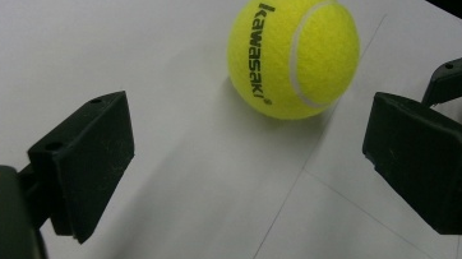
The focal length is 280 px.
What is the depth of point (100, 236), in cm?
11.5
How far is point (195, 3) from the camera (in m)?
0.201
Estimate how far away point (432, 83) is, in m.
0.136
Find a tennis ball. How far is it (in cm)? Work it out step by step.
Location: (294, 45)
Endpoints: (244, 98), (339, 4)
Apparent size = √((339 - 244)² + (98 - 4)²) = 134 px
True size ≈ 6.0 cm
Distance from the camera = focal length · true size / apparent size = 280 · 6.0 / 134 = 12.5 cm
